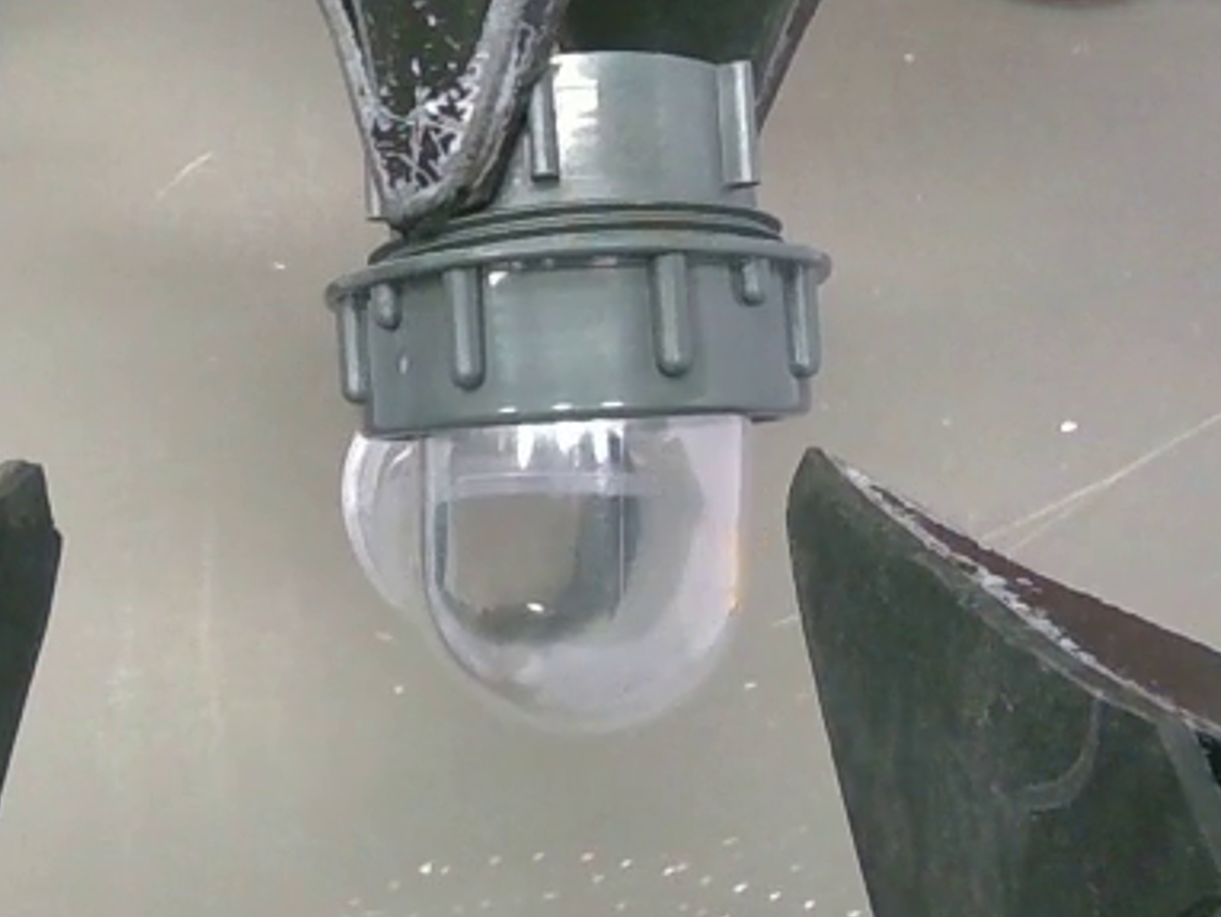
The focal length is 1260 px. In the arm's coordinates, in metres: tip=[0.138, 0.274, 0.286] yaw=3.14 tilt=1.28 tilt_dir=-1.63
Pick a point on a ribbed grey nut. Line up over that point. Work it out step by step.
Ribbed grey nut: at (624, 279)
Spot straight below the gripper: (406, 518)
Offset right in the picture ≈ 0.020 m
Offset up in the picture ≈ 0.022 m
Picture right, in the arm's axes = (cos(yaw), sin(yaw)) = (cos(3.14), sin(3.14)) = (-1.000, 0.002)
Picture up, in the arm's axes = (-sin(yaw), cos(yaw)) = (-0.002, -1.000)
Move = offset right × picture right + offset up × picture up = 0.020 × (-1.000, 0.002) + 0.022 × (-0.002, -1.000) = (-0.020, -0.022) m
Target = tip + move = (0.138, 0.274) + (-0.020, -0.022) = (0.118, 0.252) m
Length of the move = √((-0.020)² + (-0.022)²) = 0.030 m
Already lined up (within 0.02 m)? 0.030 ≥ 0.02, so no
